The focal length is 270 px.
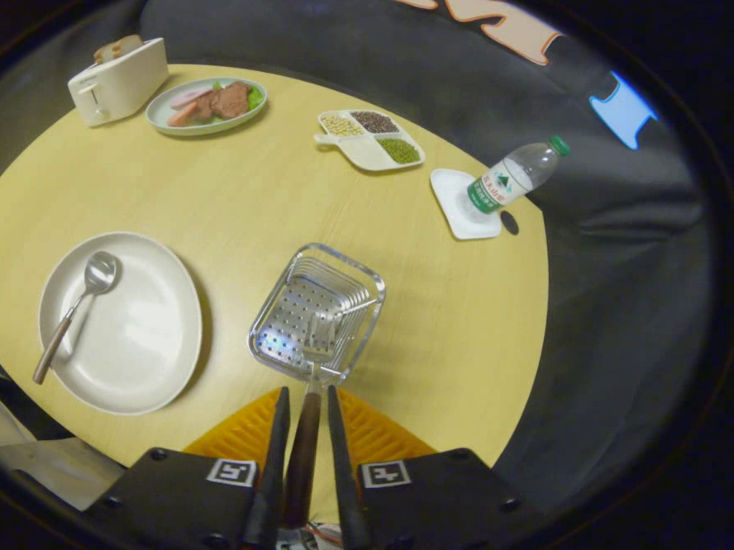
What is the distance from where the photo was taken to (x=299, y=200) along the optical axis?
0.32 meters

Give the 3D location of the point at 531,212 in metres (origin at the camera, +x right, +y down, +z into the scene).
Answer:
(0.377, -0.161, 0.516)

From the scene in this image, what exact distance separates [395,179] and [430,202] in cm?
6.7

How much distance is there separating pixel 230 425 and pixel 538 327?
50.8 centimetres

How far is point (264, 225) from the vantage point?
0.30 metres

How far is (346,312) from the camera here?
0.906 feet

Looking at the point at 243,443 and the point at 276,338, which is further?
the point at 276,338

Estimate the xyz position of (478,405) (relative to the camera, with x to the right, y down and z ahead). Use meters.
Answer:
(0.171, 0.212, 0.328)

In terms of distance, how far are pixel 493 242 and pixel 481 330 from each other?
0.571 feet

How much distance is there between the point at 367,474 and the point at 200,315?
0.22 m

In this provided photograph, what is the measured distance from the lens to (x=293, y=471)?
7.1cm

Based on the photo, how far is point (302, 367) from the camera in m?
0.25

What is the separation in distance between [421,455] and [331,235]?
28.7 centimetres

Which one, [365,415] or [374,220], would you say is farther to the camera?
[374,220]

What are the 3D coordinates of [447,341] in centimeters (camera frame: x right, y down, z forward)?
(10.9, 9.8, 33.7)

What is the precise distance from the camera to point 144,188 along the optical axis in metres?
0.25

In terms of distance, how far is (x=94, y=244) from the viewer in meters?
0.18

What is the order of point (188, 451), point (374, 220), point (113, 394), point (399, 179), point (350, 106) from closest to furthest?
point (188, 451) → point (113, 394) → point (374, 220) → point (399, 179) → point (350, 106)

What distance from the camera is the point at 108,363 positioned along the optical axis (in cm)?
17.1

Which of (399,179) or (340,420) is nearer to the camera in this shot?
(340,420)

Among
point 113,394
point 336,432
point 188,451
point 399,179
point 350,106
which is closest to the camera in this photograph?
point 188,451

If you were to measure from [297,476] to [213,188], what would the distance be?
0.35 m

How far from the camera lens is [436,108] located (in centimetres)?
49.2
